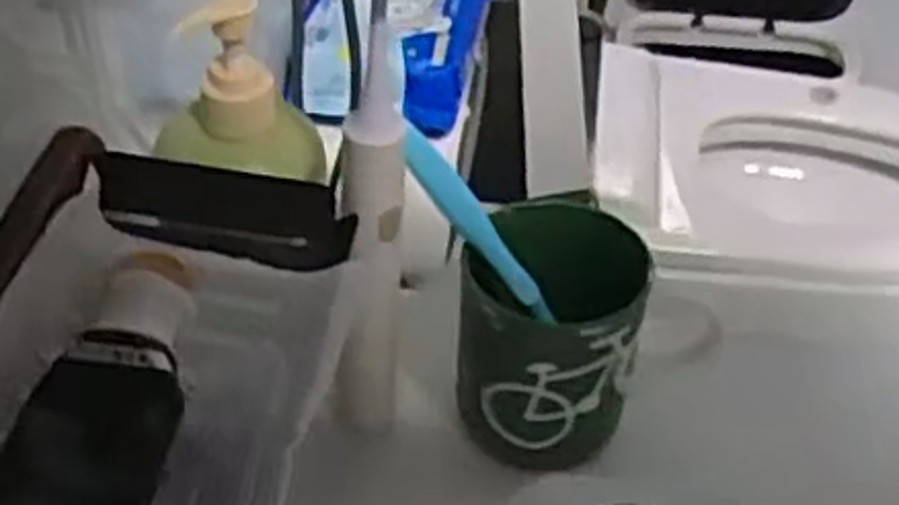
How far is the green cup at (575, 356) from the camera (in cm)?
55.9
